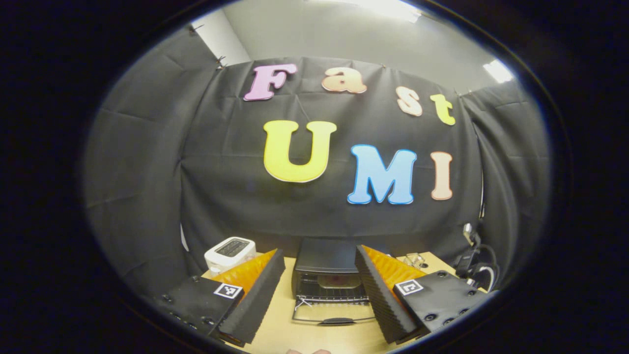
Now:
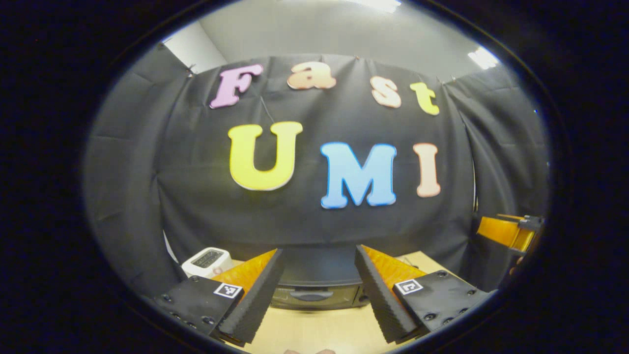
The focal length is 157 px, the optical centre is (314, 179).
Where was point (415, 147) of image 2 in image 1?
[433, 154]
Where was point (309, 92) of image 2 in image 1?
[342, 95]
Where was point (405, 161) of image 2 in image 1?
[423, 166]
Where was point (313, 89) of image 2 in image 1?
[345, 93]
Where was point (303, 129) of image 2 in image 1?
[337, 129]
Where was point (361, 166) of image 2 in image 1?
[386, 168]
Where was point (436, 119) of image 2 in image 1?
[452, 129]
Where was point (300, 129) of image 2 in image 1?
[334, 128]
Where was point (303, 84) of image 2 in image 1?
[336, 87]
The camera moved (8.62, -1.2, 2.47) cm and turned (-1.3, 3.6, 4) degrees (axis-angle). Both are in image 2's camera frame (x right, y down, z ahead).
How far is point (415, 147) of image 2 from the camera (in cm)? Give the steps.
Match in image 1: (433, 154)
Lens distortion: too large to triangulate
Depth by eye ≈ 74.8 cm
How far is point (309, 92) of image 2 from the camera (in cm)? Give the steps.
Match in image 1: (342, 95)
Lens distortion: too large to triangulate
Depth by eye ≈ 74.4 cm
